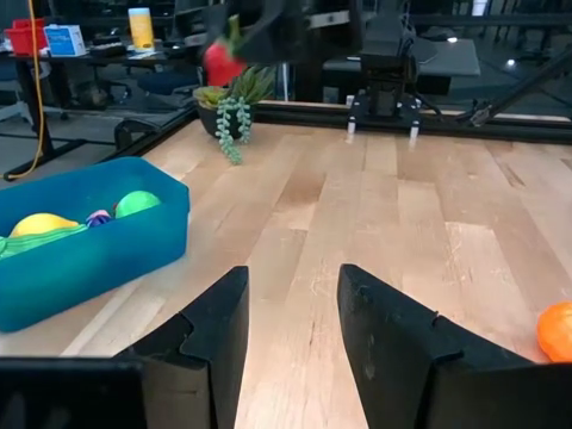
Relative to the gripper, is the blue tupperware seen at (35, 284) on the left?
yes

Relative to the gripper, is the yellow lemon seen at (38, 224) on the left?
yes

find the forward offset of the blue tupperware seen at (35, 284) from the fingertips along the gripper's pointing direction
~15.1 centimeters

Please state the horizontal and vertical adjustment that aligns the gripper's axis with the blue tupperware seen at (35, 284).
17.2 centimeters left; 8.6 centimeters down

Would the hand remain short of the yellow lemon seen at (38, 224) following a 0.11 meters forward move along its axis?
yes

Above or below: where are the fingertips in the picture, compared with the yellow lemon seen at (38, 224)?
below

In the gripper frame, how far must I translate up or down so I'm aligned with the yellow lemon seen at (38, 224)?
6.7 centimeters down

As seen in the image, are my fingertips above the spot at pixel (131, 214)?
no

